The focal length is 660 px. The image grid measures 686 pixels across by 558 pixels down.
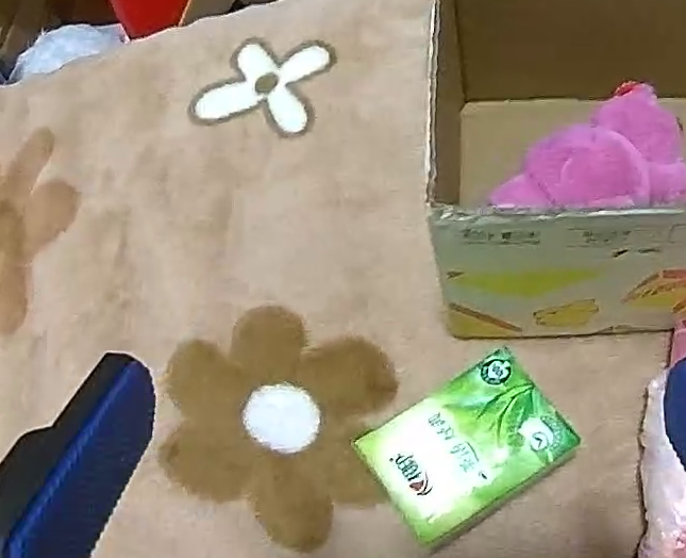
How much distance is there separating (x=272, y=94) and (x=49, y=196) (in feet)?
0.522

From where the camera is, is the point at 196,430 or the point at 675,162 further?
the point at 196,430

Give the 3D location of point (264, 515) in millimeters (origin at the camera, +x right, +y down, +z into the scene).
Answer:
(-36, 105, 278)

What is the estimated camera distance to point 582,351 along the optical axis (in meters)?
0.282

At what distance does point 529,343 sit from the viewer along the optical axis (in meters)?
0.290

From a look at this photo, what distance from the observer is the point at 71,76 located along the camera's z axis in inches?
17.52

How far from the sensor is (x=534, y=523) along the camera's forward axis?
0.253m

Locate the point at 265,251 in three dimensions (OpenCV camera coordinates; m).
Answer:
(-0.041, -0.014, 0.344)

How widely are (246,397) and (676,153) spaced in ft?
0.758

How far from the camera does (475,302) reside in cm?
25.9

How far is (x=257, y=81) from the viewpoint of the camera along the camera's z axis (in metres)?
0.406

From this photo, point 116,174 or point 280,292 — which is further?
point 116,174

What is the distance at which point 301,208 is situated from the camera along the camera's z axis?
13.88 inches

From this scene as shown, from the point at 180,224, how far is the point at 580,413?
0.232 metres

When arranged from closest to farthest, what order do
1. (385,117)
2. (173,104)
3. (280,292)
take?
(280,292) < (385,117) < (173,104)

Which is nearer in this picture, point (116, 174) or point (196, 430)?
point (196, 430)

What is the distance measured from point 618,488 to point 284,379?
0.157 metres

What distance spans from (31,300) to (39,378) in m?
0.051

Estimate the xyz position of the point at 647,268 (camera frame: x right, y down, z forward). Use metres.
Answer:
(0.110, -0.001, 0.221)

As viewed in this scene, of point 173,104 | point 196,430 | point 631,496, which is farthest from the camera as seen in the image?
point 173,104

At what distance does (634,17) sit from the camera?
11.04 inches

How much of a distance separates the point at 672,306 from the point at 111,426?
0.231 meters

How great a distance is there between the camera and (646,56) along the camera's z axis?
302mm
